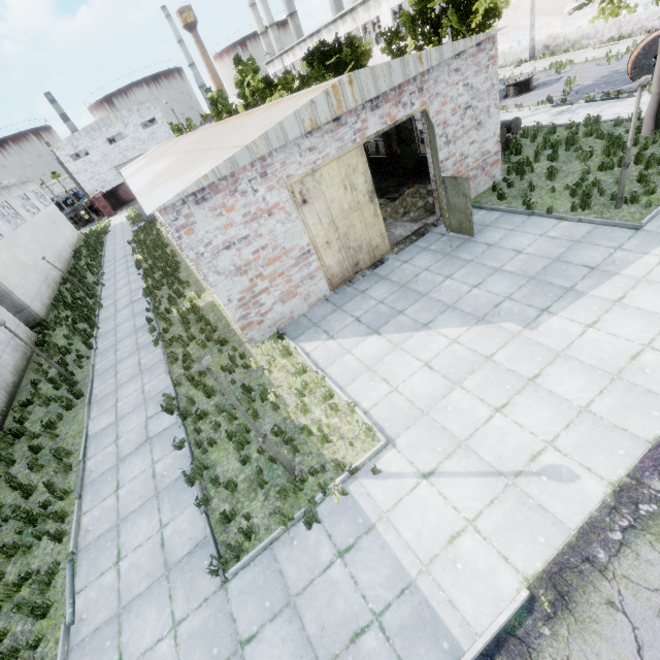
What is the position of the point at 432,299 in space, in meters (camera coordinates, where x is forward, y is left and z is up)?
(9.84, -3.06, 0.91)

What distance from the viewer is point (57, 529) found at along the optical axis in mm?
7980

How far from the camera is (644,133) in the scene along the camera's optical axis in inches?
496

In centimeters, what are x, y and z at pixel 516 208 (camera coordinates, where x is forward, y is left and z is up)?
(1196, -675, 439)

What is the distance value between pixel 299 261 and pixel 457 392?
20.9ft

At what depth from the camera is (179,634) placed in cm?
563

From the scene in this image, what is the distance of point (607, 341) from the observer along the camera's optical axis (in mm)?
6871

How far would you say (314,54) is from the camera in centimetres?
2436

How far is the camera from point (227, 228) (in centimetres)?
930

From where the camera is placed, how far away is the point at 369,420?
7.31 meters

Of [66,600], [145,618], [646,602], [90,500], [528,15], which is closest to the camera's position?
[646,602]

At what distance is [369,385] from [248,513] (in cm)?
386

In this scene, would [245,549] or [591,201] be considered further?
[591,201]

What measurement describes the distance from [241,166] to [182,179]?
1.98 metres

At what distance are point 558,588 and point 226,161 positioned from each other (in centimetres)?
1045

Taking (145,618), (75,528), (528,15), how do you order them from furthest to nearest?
(528,15) > (75,528) > (145,618)

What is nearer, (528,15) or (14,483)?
(14,483)

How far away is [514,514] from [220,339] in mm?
10365

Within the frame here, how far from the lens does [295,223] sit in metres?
10.3

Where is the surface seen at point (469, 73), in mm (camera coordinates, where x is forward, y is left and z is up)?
(11305, -4787, 8779)

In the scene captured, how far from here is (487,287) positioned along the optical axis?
940 cm

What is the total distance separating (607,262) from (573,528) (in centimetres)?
691

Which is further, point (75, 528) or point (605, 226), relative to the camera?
point (605, 226)
